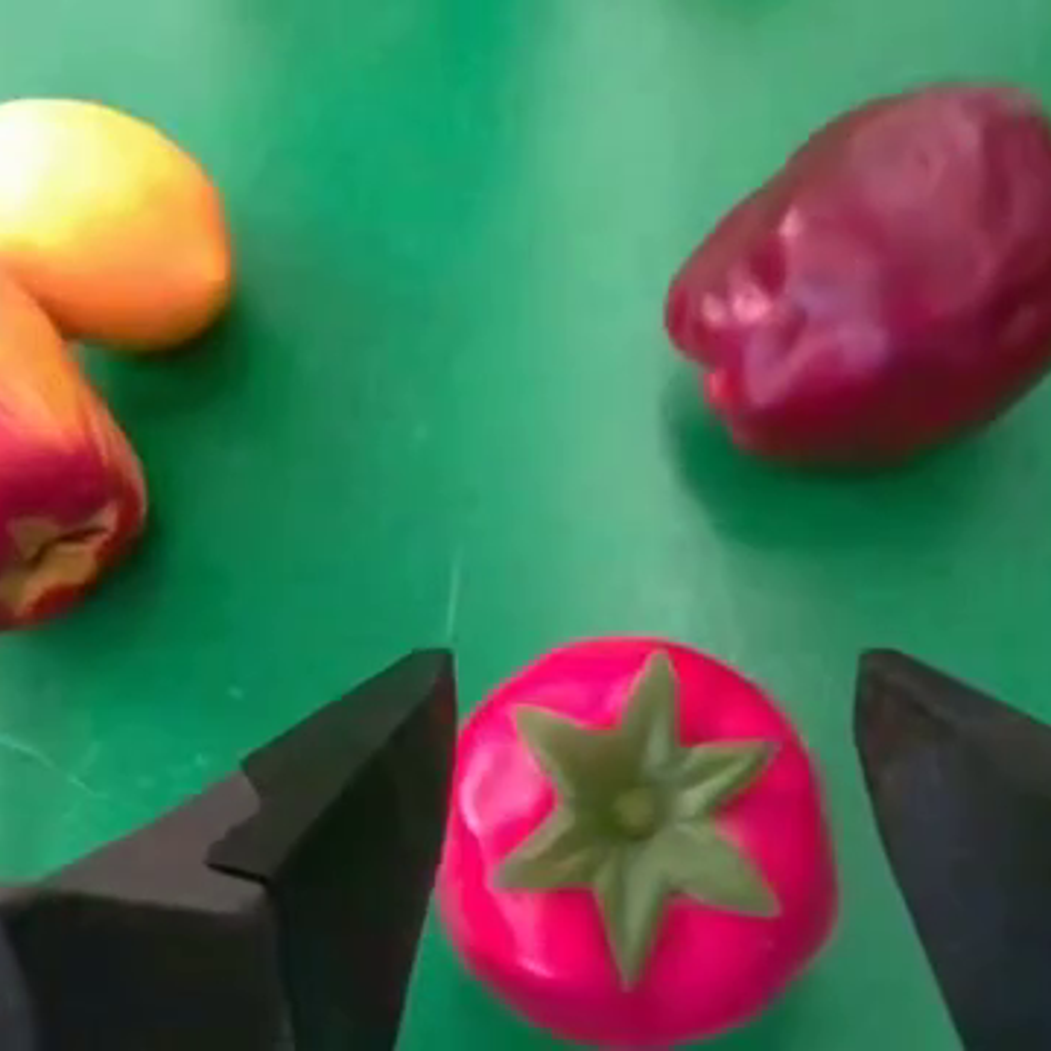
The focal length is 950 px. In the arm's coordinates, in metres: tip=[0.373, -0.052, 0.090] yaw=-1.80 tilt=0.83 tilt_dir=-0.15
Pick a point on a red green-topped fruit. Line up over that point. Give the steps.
Red green-topped fruit: pixel (637, 871)
Where the gripper would land: (673, 771)
Error right in the image ≈ -0.006 m
Error up in the image ≈ -0.014 m
Image right, in the arm's axes = (cos(yaw), sin(yaw)) = (cos(-1.80), sin(-1.80)) = (-0.227, -0.974)
Image up, in the arm's axes = (-sin(yaw), cos(yaw)) = (0.974, -0.227)
Move = error right × image right + error up × image up = -0.006 × (-0.227, -0.974) + (-0.014) × (0.974, -0.227) = (-0.012, 0.009) m
Goal = tip + move = (0.373, -0.052) + (-0.012, 0.009) = (0.361, -0.043) m
Length of the move = √((-0.012)² + 0.009²) = 0.015 m
Lined up before moving (within 0.02 m)? 0.015 < 0.02, so yes
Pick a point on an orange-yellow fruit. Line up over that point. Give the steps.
Orange-yellow fruit: pixel (80, 194)
Where the gripper would land: (673, 771)
Error right in the image ≈ -0.132 m
Error up in the image ≈ 0.138 m
Image right, in the arm's axes = (cos(yaw), sin(yaw)) = (cos(-1.80), sin(-1.80)) = (-0.227, -0.974)
Image up, in the arm's axes = (-sin(yaw), cos(yaw)) = (0.974, -0.227)
Move = error right × image right + error up × image up = -0.132 × (-0.227, -0.974) + 0.138 × (0.974, -0.227) = (0.164, 0.097) m
Goal = tip + move = (0.373, -0.052) + (0.164, 0.097) = (0.537, 0.045) m
Length of the move = √(0.164² + 0.097²) = 0.191 m
Lined up before moving (within 0.02 m)? 0.191 ≥ 0.02, so no
